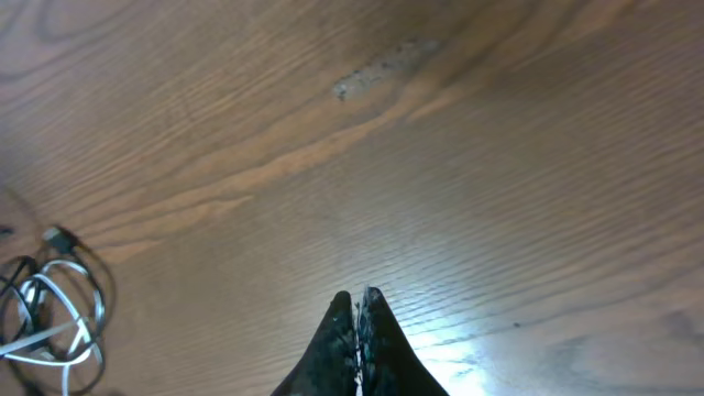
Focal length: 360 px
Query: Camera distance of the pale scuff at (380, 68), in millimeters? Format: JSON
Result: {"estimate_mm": 264}
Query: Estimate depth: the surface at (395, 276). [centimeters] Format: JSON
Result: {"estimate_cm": 26.9}
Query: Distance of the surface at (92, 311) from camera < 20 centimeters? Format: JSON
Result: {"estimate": false}
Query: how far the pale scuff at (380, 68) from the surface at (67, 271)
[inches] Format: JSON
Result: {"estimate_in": 14.5}
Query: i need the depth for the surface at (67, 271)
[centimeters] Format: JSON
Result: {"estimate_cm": 36.1}
